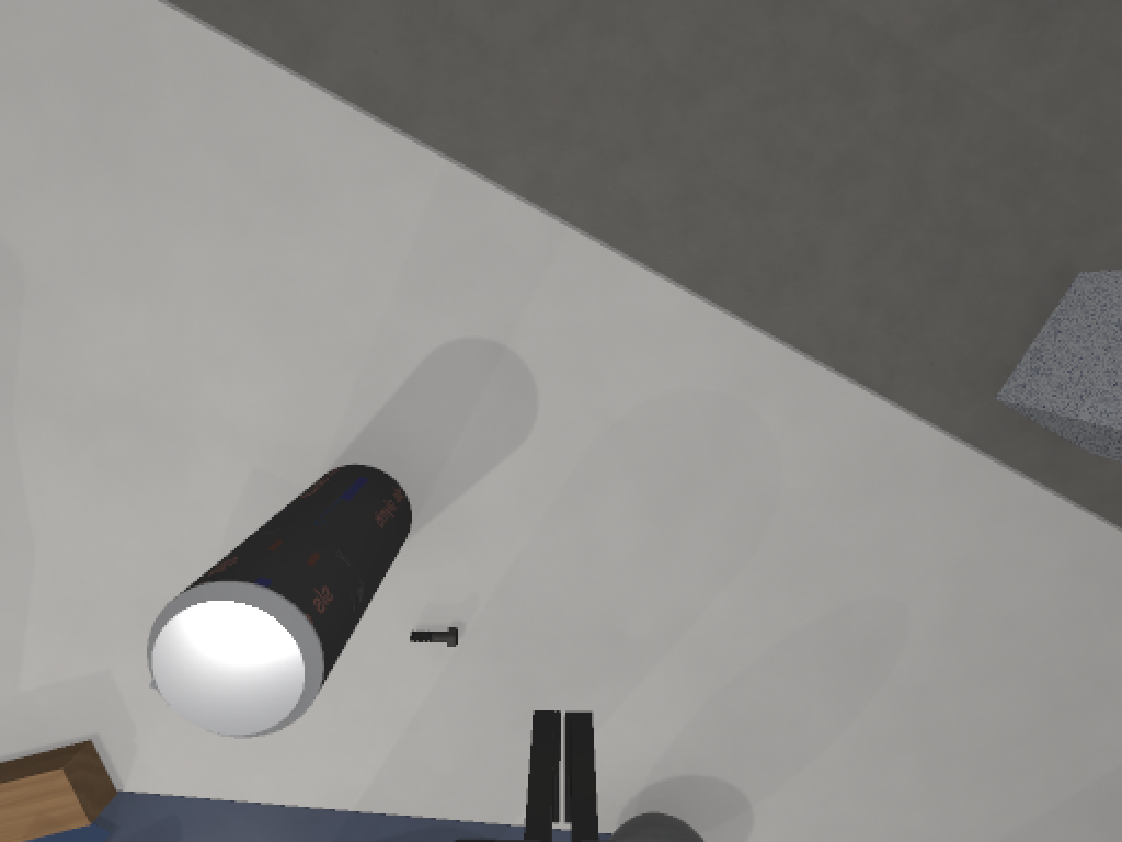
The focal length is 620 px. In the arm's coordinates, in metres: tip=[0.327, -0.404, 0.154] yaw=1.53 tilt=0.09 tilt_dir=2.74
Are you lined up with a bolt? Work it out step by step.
Bolt: pixel (437, 636)
Going straight down, the gripper lands at: (554, 474)
Error right in the image ≈ -0.062 m
Error up in the image ≈ -0.087 m
Image right, in the arm's axes = (cos(yaw), sin(yaw)) = (cos(1.53), sin(1.53)) = (0.041, 0.999)
Image up, in the arm's axes = (-sin(yaw), cos(yaw)) = (-0.999, 0.041)
Move = error right × image right + error up × image up = -0.062 × (0.041, 0.999) + (-0.087) × (-0.999, 0.041) = (0.084, -0.066) m
Goal = tip + move = (0.327, -0.404) + (0.084, -0.066) = (0.411, -0.470) m
Length of the move = √(0.084² + (-0.066)²) = 0.107 m
Lined up (within 0.02 m)? 0.107 ≥ 0.02, so no
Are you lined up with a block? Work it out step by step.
Block: pixel (53, 792)
Going straight down, the gripper lands at: (554, 474)
Error right in the image ≈ -0.260 m
Error up in the image ≈ -0.167 m
Image right, in the arm's axes = (cos(yaw), sin(yaw)) = (cos(1.53), sin(1.53)) = (0.041, 0.999)
Image up, in the arm's axes = (-sin(yaw), cos(yaw)) = (-0.999, 0.041)
Move = error right × image right + error up × image up = -0.260 × (0.041, 0.999) + (-0.167) × (-0.999, 0.041) = (0.156, -0.267) m
Goal = tip + move = (0.327, -0.404) + (0.156, -0.267) = (0.483, -0.671) m
Length of the move = √(0.156² + (-0.267)²) = 0.309 m
Lined up (within 0.02 m)? 0.309 ≥ 0.02, so no
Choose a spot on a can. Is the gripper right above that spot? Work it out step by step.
Can: pixel (279, 606)
Going straight down, the gripper lands at: (554, 474)
Error right in the image ≈ -0.083 m
Error up in the image ≈ 0.000 m
Image right, in the arm's axes = (cos(yaw), sin(yaw)) = (cos(1.53), sin(1.53)) = (0.041, 0.999)
Image up, in the arm's axes = (-sin(yaw), cos(yaw)) = (-0.999, 0.041)
Move = error right × image right + error up × image up = -0.083 × (0.041, 0.999) + 0.000 × (-0.999, 0.041) = (-0.003, -0.083) m
Goal = tip + move = (0.327, -0.404) + (-0.003, -0.083) = (0.324, -0.487) m
Length of the move = √((-0.003)² + (-0.083)²) = 0.083 m
Lined up (within 0.02 m)? 0.083 ≥ 0.02, so no
